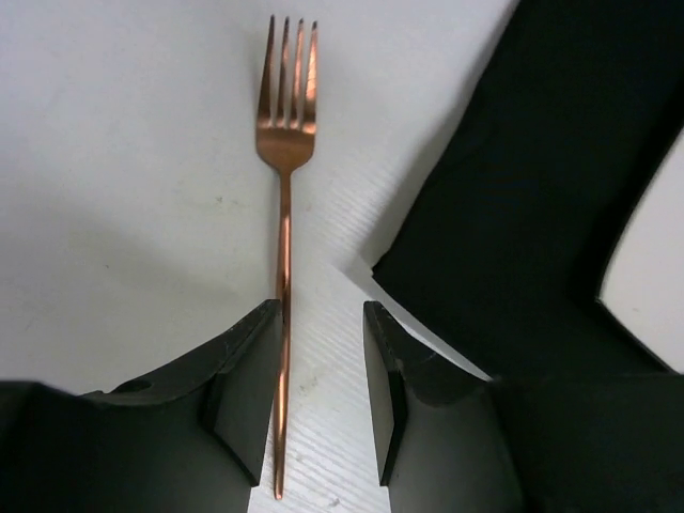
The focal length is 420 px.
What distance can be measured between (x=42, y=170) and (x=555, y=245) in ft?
0.759

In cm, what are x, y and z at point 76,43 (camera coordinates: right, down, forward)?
(-10.7, -8.7, 16.5)

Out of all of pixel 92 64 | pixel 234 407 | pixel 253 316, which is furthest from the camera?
pixel 92 64

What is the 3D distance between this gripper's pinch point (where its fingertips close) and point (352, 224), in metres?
0.055

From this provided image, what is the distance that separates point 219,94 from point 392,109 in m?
0.077

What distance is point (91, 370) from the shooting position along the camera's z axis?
0.577 ft

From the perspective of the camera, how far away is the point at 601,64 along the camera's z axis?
0.665ft

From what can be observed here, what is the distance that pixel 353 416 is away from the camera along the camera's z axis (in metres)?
0.201

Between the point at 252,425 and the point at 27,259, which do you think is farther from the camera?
the point at 27,259

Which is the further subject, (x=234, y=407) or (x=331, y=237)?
(x=331, y=237)

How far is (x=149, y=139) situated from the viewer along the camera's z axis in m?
0.173

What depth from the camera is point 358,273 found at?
195 millimetres

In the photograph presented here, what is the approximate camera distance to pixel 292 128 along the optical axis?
0.180 m

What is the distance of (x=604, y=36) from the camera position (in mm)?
202

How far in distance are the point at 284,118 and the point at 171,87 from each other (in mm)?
48

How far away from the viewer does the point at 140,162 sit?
173 mm

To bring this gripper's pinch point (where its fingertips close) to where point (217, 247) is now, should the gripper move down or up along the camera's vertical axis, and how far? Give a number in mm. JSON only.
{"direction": "up", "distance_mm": 23}

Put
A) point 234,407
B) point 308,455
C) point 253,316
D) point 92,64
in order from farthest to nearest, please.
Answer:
point 308,455 → point 92,64 → point 253,316 → point 234,407

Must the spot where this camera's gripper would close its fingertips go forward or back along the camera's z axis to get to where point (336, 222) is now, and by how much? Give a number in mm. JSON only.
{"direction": "forward", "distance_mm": 42}

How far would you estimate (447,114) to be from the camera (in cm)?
19.7

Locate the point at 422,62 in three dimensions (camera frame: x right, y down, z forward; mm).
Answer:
(36, -93, 192)

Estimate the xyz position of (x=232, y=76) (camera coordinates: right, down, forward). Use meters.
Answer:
(-0.048, -0.079, 0.177)

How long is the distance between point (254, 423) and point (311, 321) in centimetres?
9.2

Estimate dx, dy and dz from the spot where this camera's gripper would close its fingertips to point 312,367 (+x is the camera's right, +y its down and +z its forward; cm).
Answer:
(-0.9, 3.3, 4.6)

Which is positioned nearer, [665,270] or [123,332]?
[123,332]

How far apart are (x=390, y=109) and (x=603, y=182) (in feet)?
0.372

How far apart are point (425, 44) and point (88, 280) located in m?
0.182
